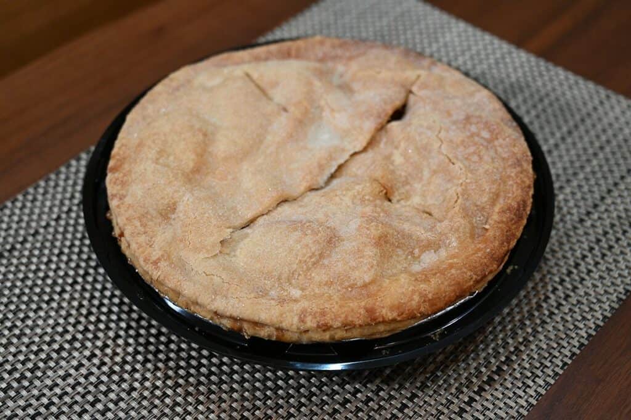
Planning a pinch grasp: is the black plastic pie tray near (323, 351) narrower than the 100 mm finger gap? Yes or no?
No.

